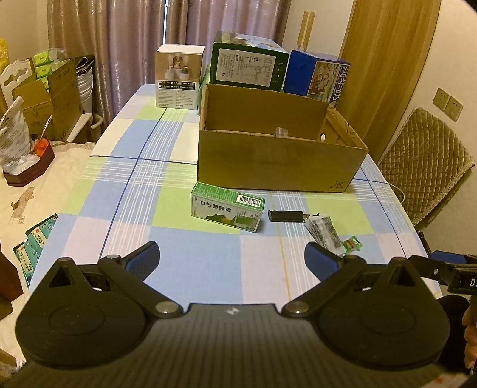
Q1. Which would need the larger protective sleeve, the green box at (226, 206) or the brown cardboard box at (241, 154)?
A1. the brown cardboard box

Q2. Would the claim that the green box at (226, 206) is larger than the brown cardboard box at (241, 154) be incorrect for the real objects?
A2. yes

